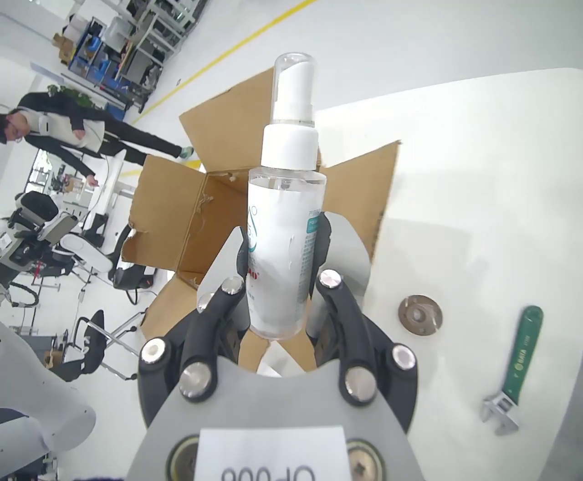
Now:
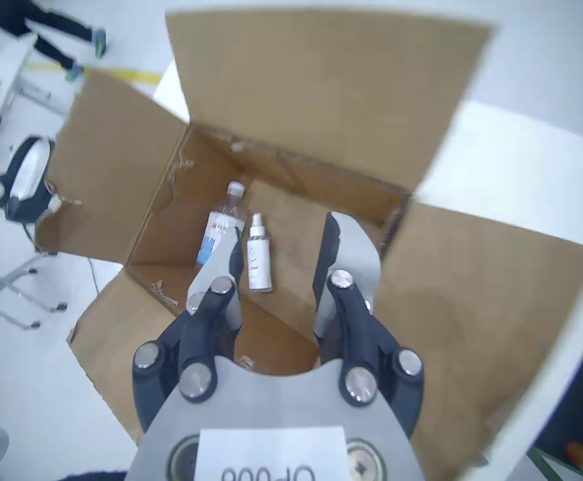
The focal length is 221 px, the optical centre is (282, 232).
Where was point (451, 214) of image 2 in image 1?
[336, 167]
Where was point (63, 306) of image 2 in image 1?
hidden
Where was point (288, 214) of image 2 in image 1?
hidden
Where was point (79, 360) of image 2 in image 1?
[145, 334]
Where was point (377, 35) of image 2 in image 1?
[257, 88]
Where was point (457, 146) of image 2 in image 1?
[401, 127]
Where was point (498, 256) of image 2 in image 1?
[361, 179]
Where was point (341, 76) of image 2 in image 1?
[254, 114]
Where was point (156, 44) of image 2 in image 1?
hidden
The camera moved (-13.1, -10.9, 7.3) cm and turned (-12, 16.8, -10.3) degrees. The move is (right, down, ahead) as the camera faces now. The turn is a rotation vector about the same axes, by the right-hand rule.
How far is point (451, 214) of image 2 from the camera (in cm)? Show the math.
Match in image 1: (336, 167)
Lens distortion: too large to triangulate
Depth ≈ 17.1 cm
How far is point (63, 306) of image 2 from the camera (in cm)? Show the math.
Match in image 1: hidden, so can't triangulate
Depth ≈ 152.6 cm
